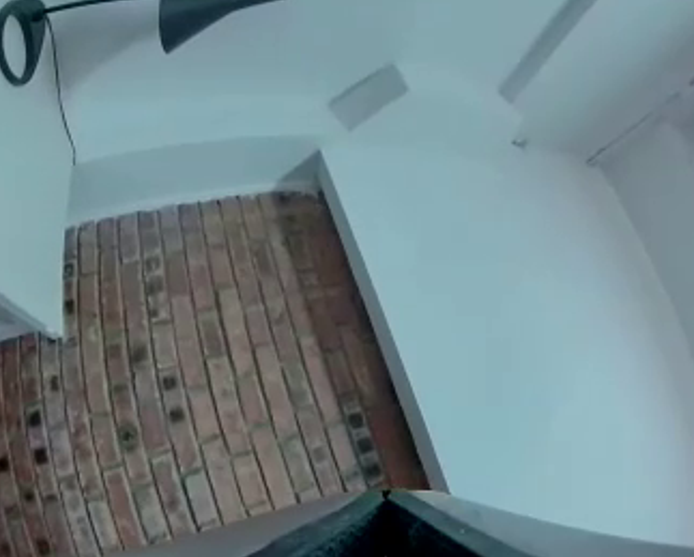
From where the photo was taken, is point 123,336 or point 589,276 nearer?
point 123,336

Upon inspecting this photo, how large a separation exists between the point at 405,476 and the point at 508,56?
128.5 centimetres

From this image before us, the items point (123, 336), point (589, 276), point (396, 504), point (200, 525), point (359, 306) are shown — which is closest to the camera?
point (396, 504)

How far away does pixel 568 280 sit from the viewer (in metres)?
0.96

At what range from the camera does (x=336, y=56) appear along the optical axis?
806 mm

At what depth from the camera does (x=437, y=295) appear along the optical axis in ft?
2.56

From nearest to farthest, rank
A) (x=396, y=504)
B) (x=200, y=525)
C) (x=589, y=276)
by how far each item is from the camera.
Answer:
(x=396, y=504), (x=200, y=525), (x=589, y=276)

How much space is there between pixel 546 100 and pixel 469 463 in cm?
125.5

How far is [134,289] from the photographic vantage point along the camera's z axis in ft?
2.37

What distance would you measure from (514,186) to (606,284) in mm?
531

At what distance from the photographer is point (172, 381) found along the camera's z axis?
2.130 feet

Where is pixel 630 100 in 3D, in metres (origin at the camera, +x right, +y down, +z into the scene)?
(1.195, -0.842, 1.058)

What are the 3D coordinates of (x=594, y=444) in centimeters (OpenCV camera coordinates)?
(72.4, 46.5, 70.8)

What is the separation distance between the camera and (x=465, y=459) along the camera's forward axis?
0.61m

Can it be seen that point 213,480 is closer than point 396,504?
No

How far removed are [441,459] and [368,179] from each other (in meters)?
0.73

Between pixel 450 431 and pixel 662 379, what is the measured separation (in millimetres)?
1104

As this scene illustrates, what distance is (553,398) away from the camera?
737 mm

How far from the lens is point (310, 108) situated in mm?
901

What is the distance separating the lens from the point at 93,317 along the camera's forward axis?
2.171 ft

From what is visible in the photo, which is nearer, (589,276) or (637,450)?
(637,450)

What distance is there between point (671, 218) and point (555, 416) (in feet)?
4.28

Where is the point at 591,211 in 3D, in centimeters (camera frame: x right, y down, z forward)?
(107.9, -33.8, 123.0)
